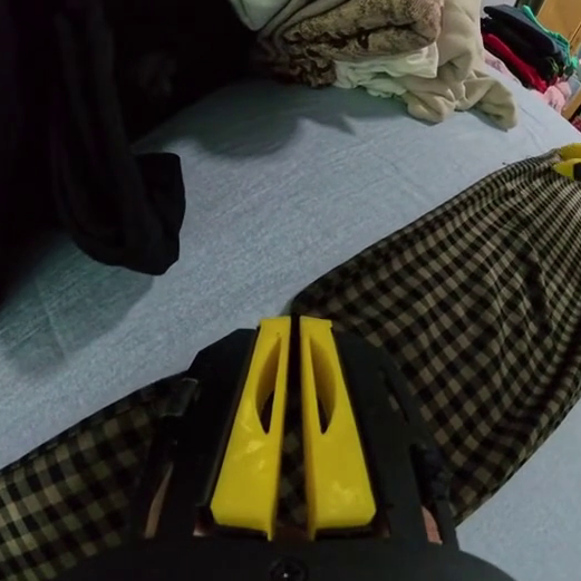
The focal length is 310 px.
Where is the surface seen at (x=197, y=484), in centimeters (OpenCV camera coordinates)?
(-2.1, 4.3, 6.1)

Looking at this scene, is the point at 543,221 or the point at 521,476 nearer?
the point at 521,476

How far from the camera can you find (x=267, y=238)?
214 millimetres

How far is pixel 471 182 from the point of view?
0.978 ft

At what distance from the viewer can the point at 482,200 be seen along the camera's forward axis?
27.1 centimetres

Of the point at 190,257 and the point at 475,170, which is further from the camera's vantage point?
the point at 475,170

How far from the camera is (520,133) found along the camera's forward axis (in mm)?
424

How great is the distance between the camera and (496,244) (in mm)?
250

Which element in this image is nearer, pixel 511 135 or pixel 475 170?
pixel 475 170

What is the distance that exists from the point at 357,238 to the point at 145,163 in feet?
0.55

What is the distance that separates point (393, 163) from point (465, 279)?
13.5 centimetres

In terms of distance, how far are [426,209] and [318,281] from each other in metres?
0.14

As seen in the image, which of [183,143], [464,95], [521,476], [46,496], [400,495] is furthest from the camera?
[464,95]

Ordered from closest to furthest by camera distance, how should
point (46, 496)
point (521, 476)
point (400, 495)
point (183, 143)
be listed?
point (400, 495) < point (46, 496) < point (521, 476) < point (183, 143)

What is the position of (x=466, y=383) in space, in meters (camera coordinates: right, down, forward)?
(0.113, 0.057, 0.177)

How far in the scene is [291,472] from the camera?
0.14 meters

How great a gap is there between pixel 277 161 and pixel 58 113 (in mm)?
181

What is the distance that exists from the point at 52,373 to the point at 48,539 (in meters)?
0.09

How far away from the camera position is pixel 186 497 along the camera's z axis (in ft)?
0.19

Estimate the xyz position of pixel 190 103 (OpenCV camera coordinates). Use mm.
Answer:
(-103, -198, 291)

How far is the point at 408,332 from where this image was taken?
189 mm

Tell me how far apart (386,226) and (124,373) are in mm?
208

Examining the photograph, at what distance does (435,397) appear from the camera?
17.0 cm
